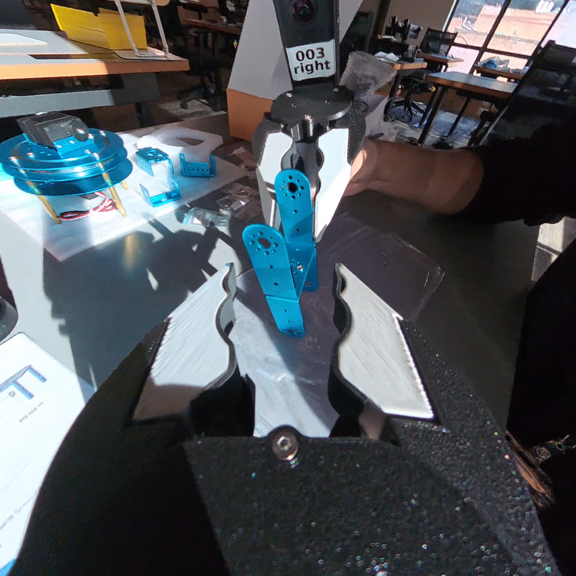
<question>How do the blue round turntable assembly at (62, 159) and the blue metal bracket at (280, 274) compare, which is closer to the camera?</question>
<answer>the blue metal bracket</answer>
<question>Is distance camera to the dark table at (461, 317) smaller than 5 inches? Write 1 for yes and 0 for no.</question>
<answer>0</answer>
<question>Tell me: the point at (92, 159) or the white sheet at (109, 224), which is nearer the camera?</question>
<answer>the point at (92, 159)</answer>
